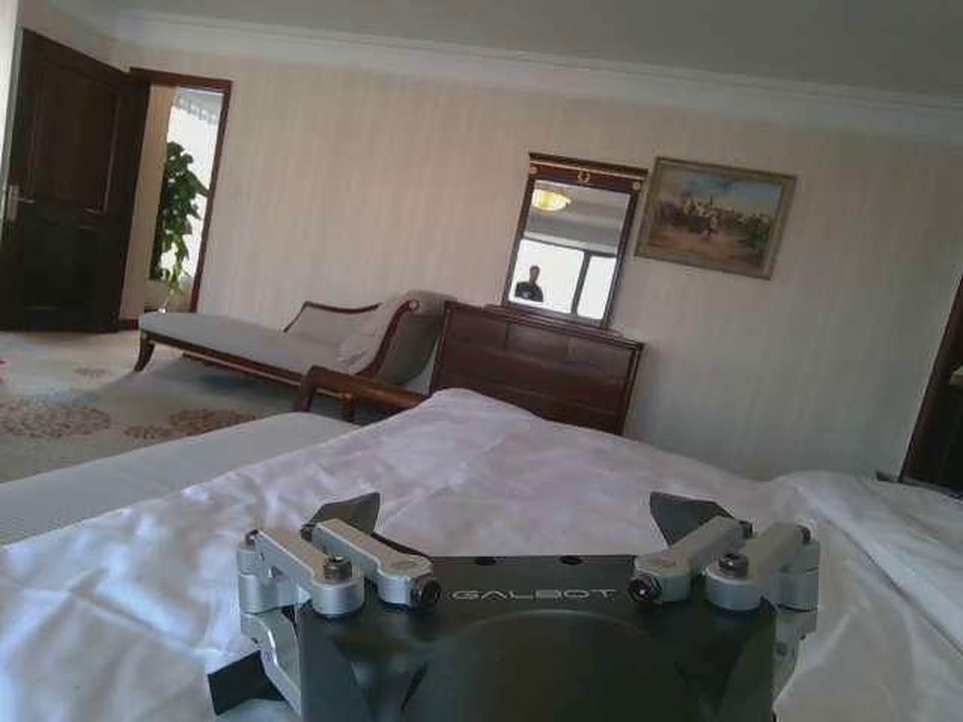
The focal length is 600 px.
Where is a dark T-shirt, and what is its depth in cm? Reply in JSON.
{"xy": [527, 289], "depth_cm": 369.0}
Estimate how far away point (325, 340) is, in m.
3.935
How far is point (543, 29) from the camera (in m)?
3.232
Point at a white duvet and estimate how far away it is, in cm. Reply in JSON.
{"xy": [118, 608], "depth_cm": 49.8}
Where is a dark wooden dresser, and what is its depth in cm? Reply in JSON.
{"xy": [566, 372], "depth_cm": 322.8}
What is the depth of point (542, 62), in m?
3.598
